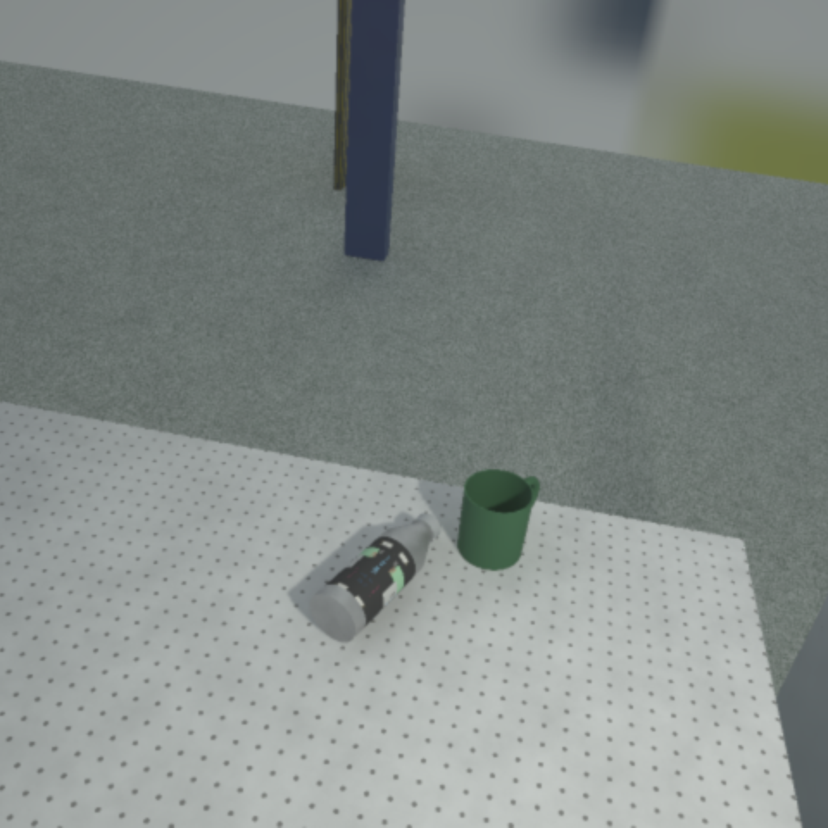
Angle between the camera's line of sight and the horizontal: 34°
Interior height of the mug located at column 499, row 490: 7.7cm
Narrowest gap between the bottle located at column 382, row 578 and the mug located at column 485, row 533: 2.0cm
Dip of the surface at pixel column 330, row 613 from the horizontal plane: 90°
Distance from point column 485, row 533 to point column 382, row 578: 12.4cm
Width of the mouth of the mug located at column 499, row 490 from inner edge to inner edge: 7.0cm
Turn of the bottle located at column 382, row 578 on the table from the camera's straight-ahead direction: 31°
